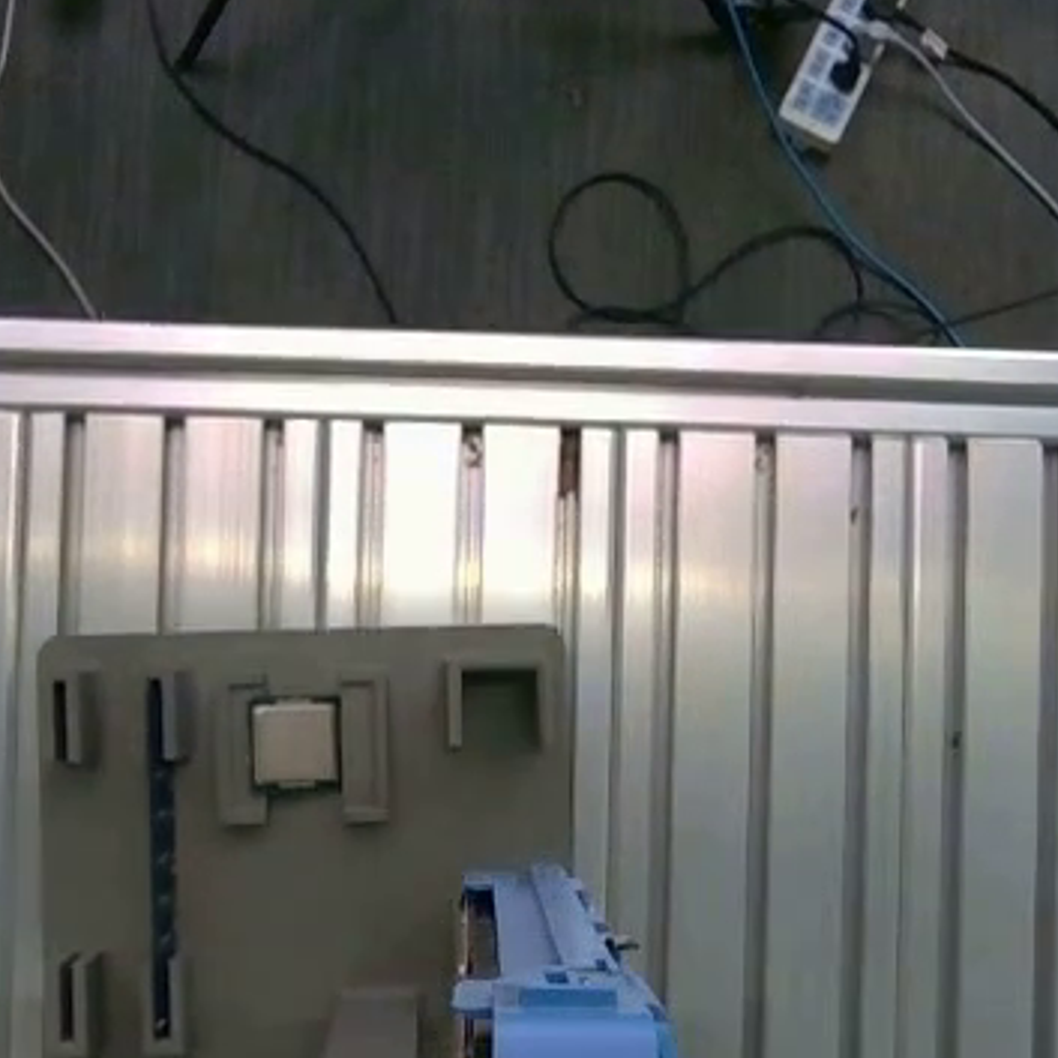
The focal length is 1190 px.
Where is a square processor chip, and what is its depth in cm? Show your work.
Location: (295, 744)
Opposite edges: (295, 699), (295, 789)
Apparent size = 789 - 699 = 90 px
Actual size ≈ 3.5 cm
Depth = focal length * actual size / apparent size = 1190 * 3.5 / 90 = 46.3 cm
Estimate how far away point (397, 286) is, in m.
1.33
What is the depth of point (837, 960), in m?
0.48
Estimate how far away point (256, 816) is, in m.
0.46
